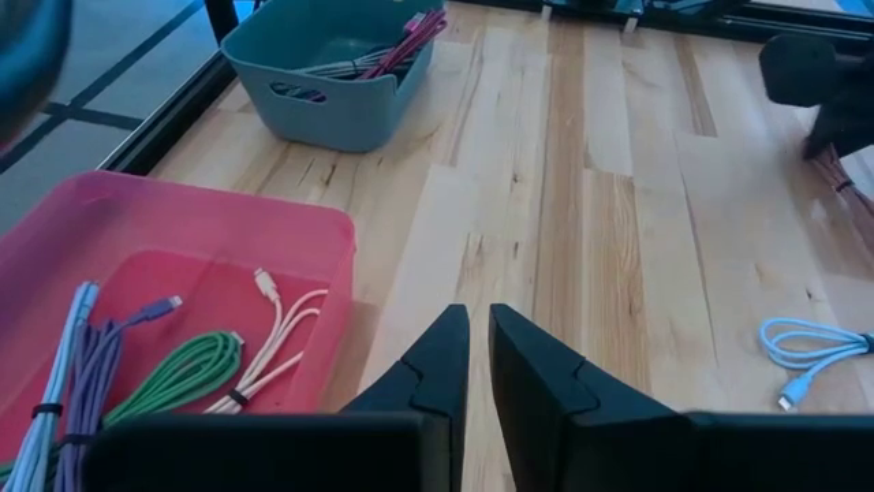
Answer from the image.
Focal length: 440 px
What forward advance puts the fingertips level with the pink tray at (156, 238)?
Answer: 19.4 centimeters
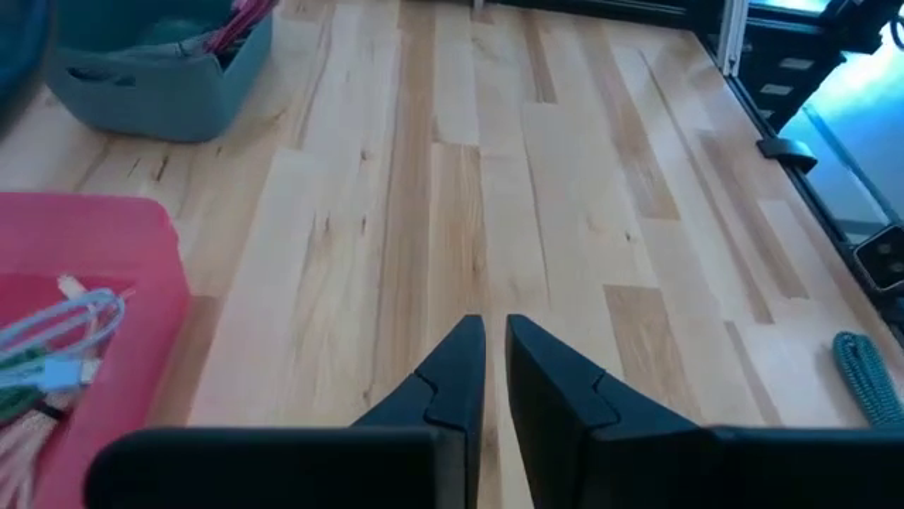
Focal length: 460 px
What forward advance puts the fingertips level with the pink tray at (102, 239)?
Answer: 15.7 centimeters
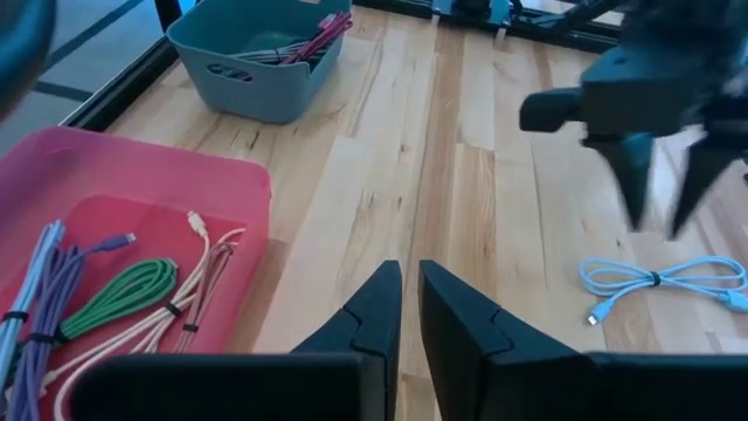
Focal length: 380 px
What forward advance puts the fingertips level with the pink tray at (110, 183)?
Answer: 21.1 centimeters
